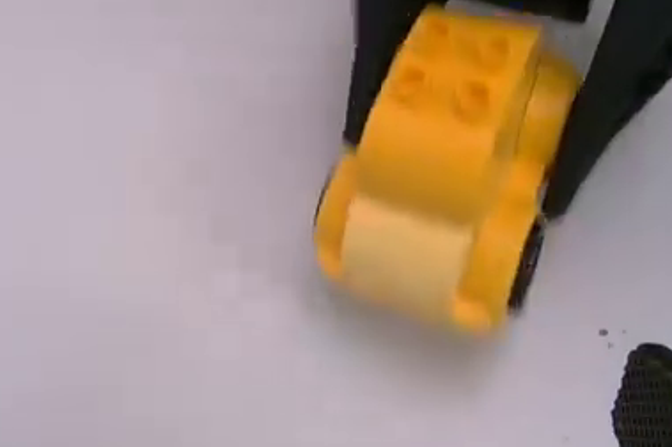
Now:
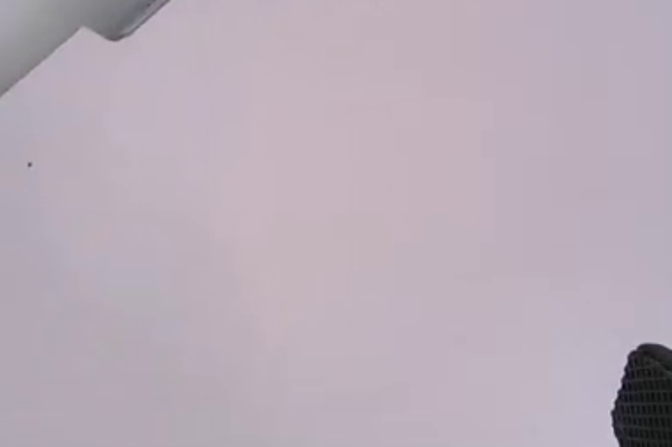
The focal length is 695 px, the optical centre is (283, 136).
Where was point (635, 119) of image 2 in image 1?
[297, 67]
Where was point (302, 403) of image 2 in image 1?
out of view
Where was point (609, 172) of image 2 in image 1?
[279, 124]
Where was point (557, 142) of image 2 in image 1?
[229, 107]
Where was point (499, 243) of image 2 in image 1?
[184, 222]
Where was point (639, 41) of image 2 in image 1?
out of view
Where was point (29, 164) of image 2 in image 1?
out of view
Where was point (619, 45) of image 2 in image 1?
out of view
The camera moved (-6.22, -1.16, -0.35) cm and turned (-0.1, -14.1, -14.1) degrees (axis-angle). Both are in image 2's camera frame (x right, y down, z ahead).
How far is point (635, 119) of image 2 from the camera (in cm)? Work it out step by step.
Match in image 1: (297, 67)
Lens distortion: small
With the camera's turn undone = (297, 67) rotated by (0.1, 14.1, 14.1) degrees = (488, 90)
Shift in x = 488 - 635 = -147 px
Pixels from centre = 488 - 283 = 205 px
Depth = (focal length × move right - pixels from centre × move ahead) / shift = (695 × (-6.22) - 205 × (-0.35)) / (-147) = (-4322.9 - (-71.75)) / (-147) = -4251.15 / (-147) = 28.9 cm
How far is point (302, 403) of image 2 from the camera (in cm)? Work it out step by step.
Match in image 1: out of view, so can't triangulate
Depth by eye ≈ 24.3 cm
